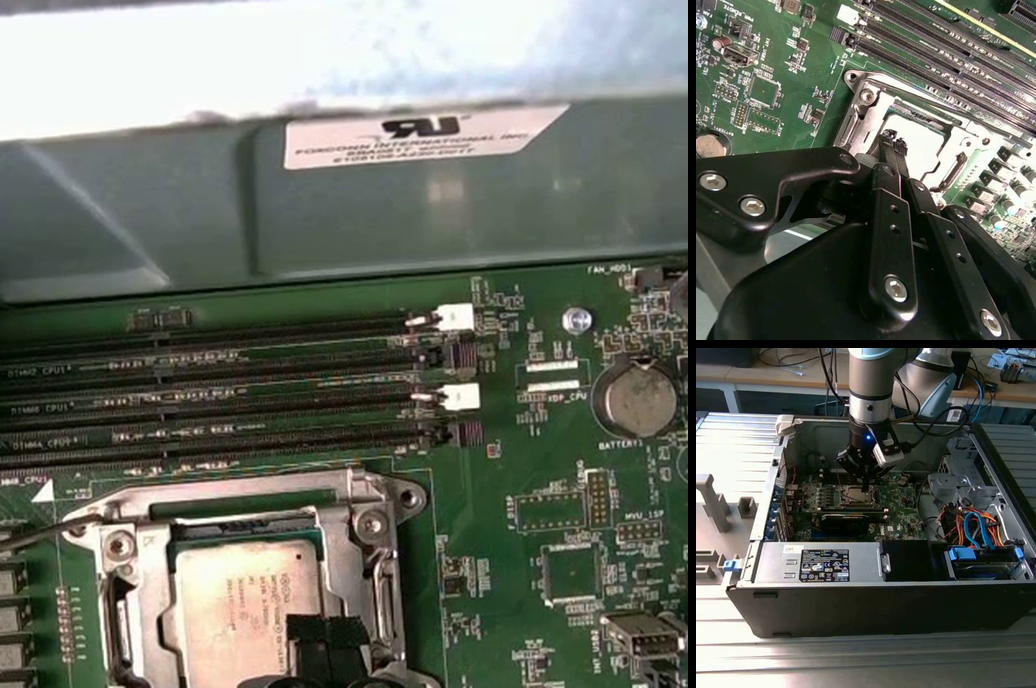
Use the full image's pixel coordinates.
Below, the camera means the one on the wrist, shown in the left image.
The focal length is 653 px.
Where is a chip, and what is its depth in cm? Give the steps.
Position in the image: (242, 599)
Edge pixels: (175, 625), (320, 611)
Span in pixels = √((320 - 175)² + (625 - 611)²) = 146 px
Physical span ≈ 3.9 cm
Distance from the camera = focal length × physical span / span in pixels = 653 × 3.9 / 146 = 17.4 cm
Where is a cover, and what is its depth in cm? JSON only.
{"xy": [348, 578], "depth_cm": 17.7}
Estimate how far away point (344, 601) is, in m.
0.178
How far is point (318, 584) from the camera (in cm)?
17.7
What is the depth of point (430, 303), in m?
0.183
